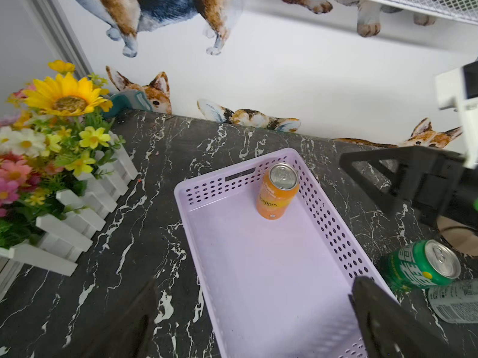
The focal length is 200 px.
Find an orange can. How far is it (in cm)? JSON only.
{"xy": [279, 189], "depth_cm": 33.9}
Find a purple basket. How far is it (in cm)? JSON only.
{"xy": [279, 269], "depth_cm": 37.6}
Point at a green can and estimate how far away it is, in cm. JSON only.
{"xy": [424, 265], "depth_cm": 31.3}
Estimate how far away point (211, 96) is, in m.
0.54
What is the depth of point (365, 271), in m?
0.34
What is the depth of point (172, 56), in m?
0.46
